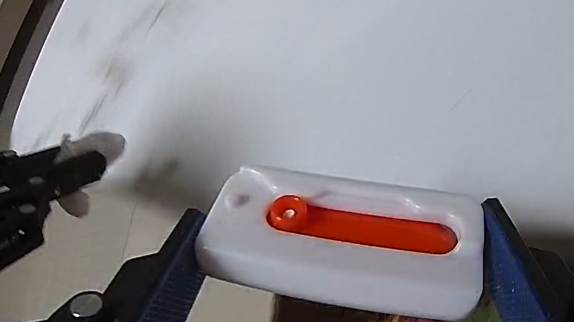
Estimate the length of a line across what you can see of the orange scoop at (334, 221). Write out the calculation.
Physical span ≈ 4.3 cm
Edges: (268, 209), (455, 245)
Apparent span = √((455 − 268)² + (245 − 209)²) = 190 px
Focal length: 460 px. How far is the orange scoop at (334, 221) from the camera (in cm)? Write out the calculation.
Distance = focal length × physical span ÷ apparent span = 460 × 4.3 ÷ 190 = 10.4 cm
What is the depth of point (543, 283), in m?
0.075
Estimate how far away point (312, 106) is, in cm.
22.6
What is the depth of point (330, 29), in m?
0.244
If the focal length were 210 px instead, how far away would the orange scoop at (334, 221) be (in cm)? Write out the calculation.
Distance = focal length × physical span ÷ apparent span = 210 × 4.3 ÷ 190 = 4.8 cm
